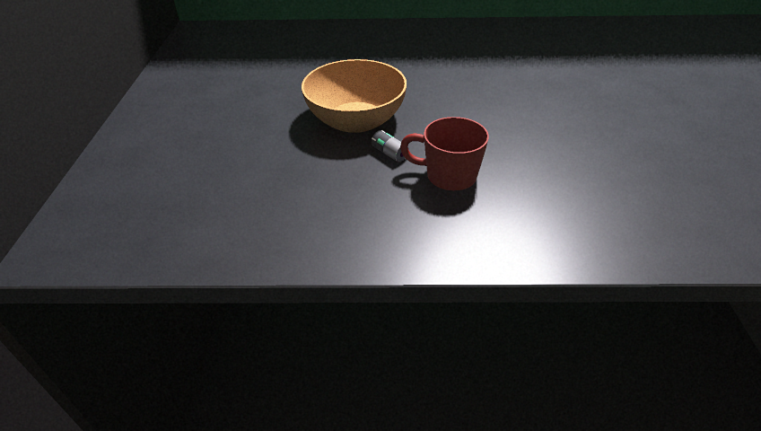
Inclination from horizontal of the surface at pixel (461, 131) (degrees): 84°
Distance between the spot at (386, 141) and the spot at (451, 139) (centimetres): 9 cm
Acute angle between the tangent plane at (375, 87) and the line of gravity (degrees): 37°
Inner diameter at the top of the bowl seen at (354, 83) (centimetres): 15 cm
